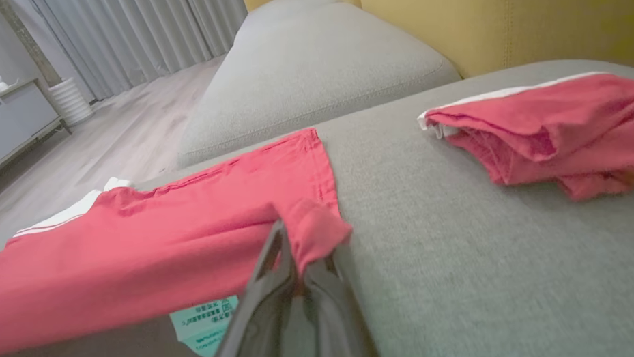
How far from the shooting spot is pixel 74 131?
2.75m

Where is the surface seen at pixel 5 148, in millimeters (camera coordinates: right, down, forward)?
(-2060, -205, 2065)

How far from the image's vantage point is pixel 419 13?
0.76 meters

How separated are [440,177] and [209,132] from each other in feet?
1.55

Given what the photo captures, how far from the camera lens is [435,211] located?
0.775 feet

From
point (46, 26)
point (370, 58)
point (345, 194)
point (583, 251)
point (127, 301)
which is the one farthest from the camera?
point (46, 26)

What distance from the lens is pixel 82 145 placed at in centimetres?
229.4

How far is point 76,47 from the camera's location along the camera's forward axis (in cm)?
339.1

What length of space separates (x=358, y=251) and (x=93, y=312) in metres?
0.15

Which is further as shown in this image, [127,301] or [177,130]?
[177,130]

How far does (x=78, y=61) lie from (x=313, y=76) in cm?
392.9

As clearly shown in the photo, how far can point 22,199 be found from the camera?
5.651 ft

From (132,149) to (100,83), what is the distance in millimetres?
2393

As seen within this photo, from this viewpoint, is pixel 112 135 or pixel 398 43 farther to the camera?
pixel 112 135

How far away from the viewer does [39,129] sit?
7.859ft

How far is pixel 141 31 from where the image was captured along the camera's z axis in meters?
3.38

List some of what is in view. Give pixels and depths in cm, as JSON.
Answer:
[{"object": "pale green label", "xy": [203, 323], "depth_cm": 12.2}]

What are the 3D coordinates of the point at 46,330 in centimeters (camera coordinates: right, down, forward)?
(-11.1, 6.2, 12.5)
